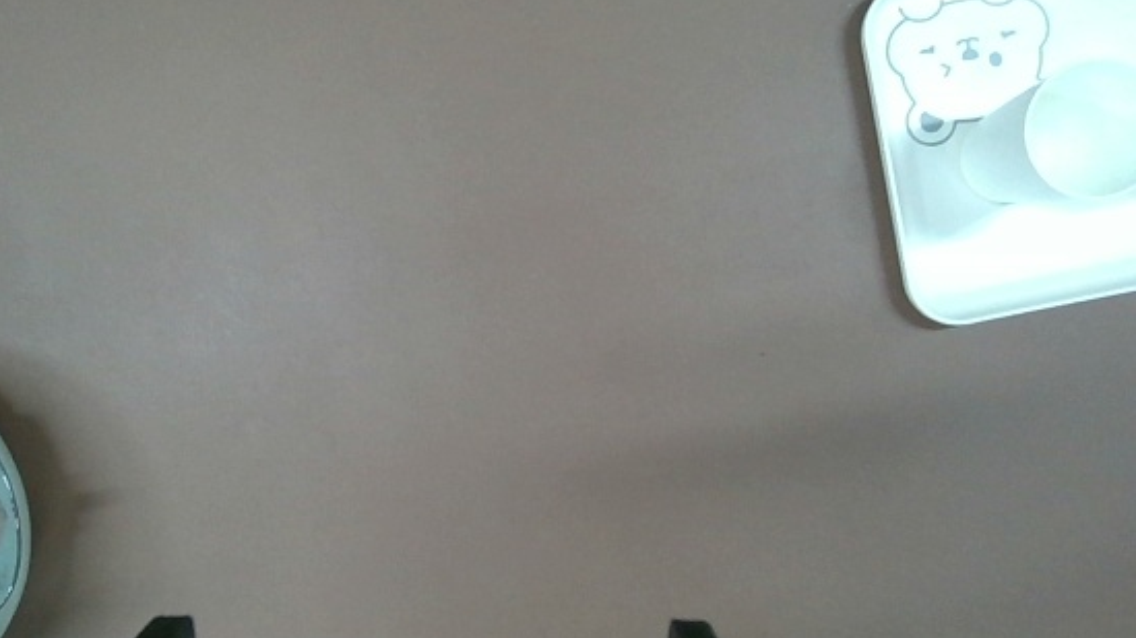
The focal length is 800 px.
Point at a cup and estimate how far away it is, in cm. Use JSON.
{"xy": [1060, 143], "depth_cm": 43.1}
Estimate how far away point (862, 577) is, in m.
0.531
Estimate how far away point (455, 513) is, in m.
0.537
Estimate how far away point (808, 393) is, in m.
0.525
